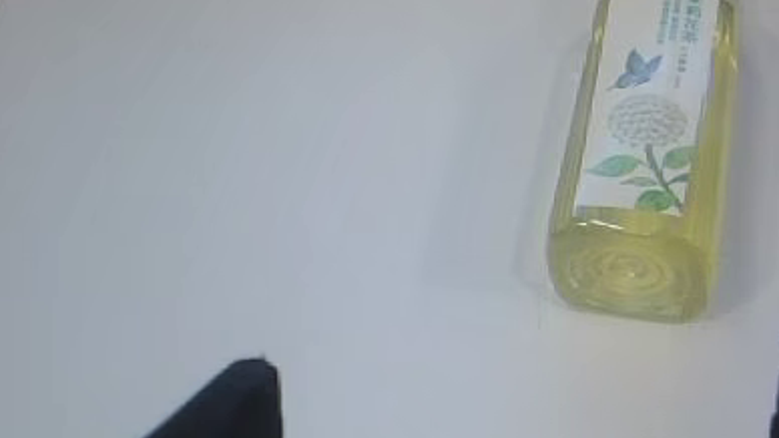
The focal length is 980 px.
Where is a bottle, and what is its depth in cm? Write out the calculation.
Position in the image: (633, 250)
Endpoints: (579, 95), (731, 111)
Span in the image = √((731 - 579)² + (111 - 95)²) = 153 px
Real span ≈ 5.9 cm
Depth = focal length × real span / span in the image = 980 × 5.9 / 153 = 37.8 cm
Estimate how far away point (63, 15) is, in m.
0.524
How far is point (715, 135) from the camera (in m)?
0.369
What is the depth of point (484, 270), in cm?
40.5
